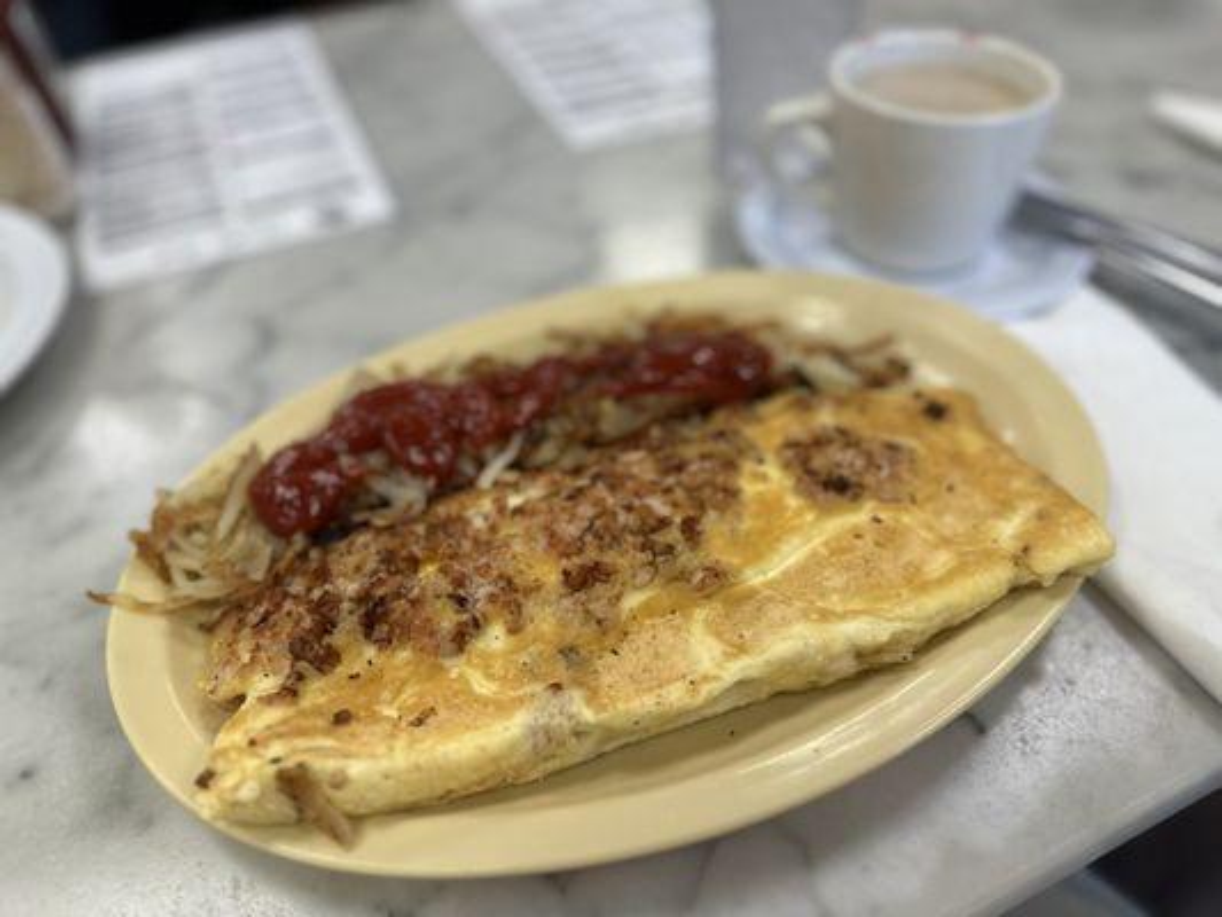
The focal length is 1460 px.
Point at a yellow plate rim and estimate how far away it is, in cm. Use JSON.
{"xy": [684, 794], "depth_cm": 39.0}
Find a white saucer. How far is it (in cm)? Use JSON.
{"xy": [977, 285], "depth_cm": 58.0}
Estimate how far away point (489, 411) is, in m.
0.486
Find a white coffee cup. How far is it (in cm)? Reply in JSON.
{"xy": [922, 147], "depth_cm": 54.5}
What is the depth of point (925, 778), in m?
0.425
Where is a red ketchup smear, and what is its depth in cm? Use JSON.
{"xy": [491, 416], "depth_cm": 48.5}
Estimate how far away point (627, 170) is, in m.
0.709
